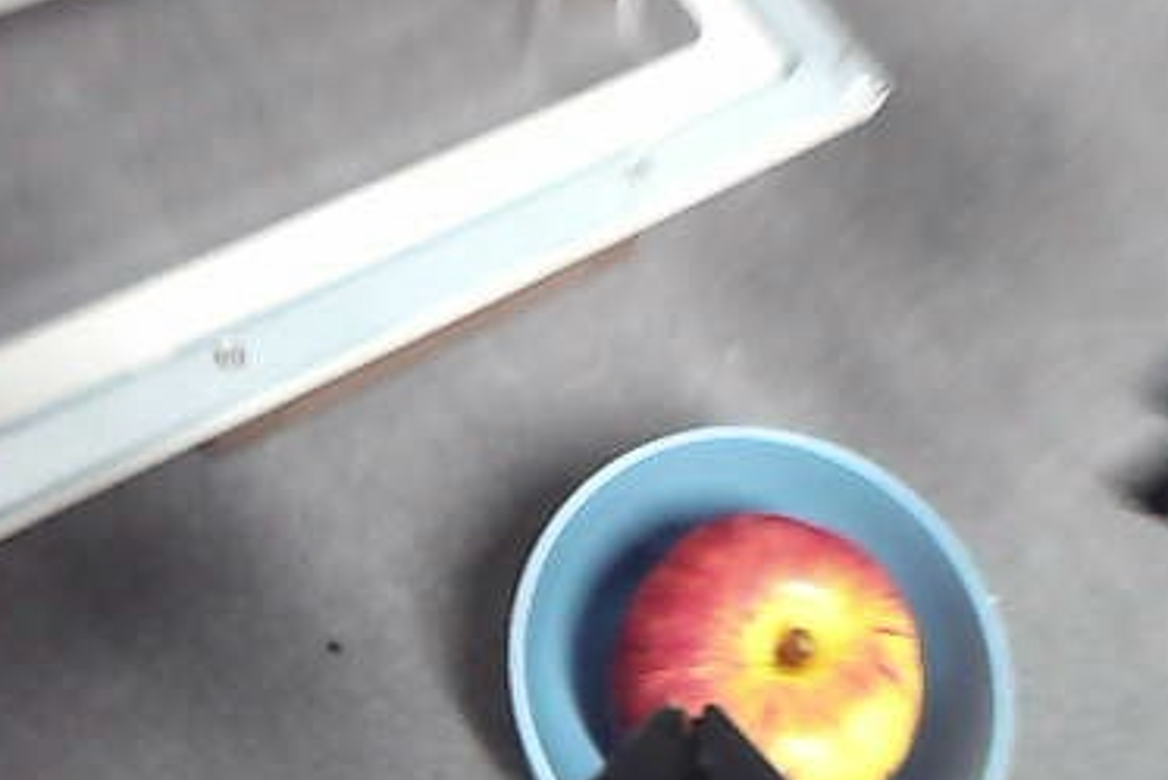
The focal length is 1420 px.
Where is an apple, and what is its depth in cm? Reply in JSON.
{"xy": [765, 618], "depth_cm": 32.0}
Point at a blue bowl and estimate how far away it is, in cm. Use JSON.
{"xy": [618, 524], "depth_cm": 35.9}
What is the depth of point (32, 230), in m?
0.381
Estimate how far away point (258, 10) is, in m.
0.425
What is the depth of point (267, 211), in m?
0.401
